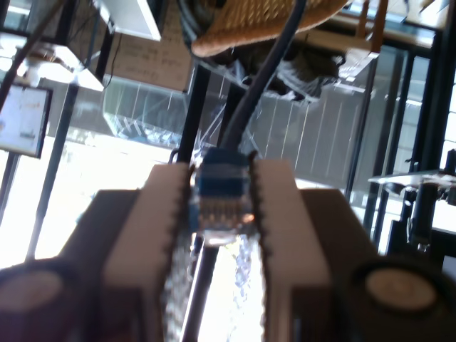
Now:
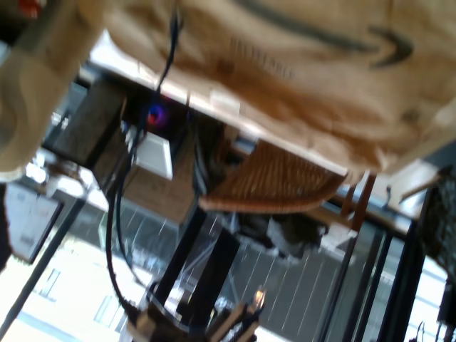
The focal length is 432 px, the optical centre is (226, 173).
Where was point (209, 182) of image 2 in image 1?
[199, 30]
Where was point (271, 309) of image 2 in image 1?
[296, 158]
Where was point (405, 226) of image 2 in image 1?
[428, 40]
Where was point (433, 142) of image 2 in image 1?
out of view
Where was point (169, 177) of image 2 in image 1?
[157, 38]
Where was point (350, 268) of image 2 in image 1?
[372, 102]
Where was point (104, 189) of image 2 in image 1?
[89, 67]
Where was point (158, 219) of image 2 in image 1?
[161, 90]
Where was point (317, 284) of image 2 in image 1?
[339, 124]
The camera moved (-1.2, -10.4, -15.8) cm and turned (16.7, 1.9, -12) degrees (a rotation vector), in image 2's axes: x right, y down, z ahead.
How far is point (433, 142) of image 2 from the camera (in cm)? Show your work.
Match in image 1: out of view, so can't triangulate
Depth by eye ~ 53.5 cm
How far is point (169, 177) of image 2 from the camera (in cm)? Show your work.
Match in image 1: (157, 38)
Lens distortion: small
With the camera's turn undone = (157, 38) rotated by (-16.7, -1.9, 12) degrees = (162, 155)
Shift in y = 155 - 177 = -22 px
Pixels from centre = 155 - 173 = -18 px
Depth = (focal length * move down - pixels from centre * move ahead) / shift = (432 * (-10.4) - (-18) * (-15.8)) / (-22) = (-4492.8 - 284.4) / (-22) = -4777.2 / (-22) = 217.1 cm
